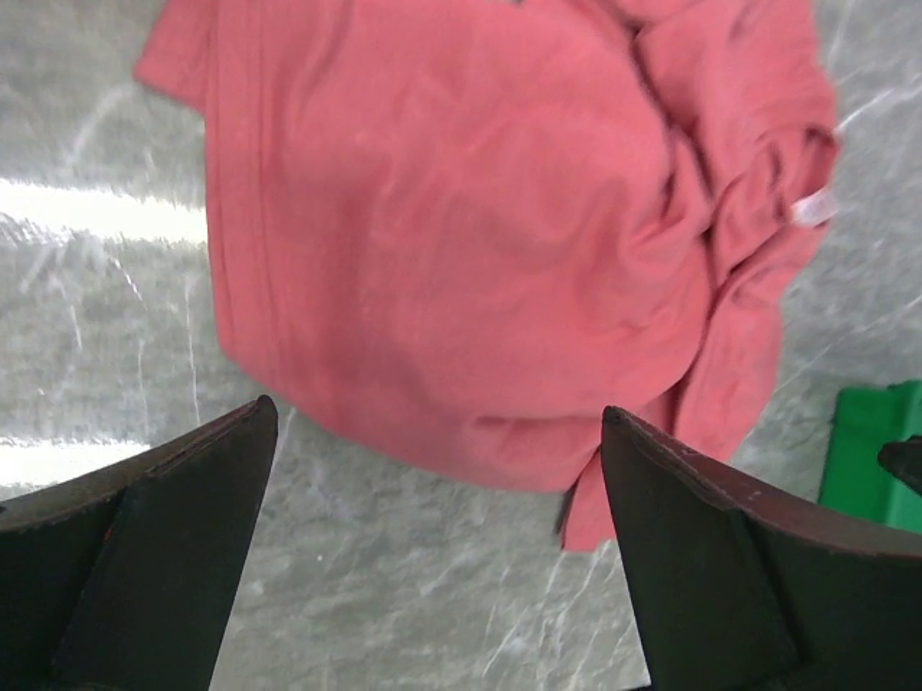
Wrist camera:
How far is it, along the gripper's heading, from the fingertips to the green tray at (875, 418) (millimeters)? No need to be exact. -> 161 millimetres.
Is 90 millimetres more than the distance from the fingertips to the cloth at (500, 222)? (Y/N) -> N.
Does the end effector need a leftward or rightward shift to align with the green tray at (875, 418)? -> Right.
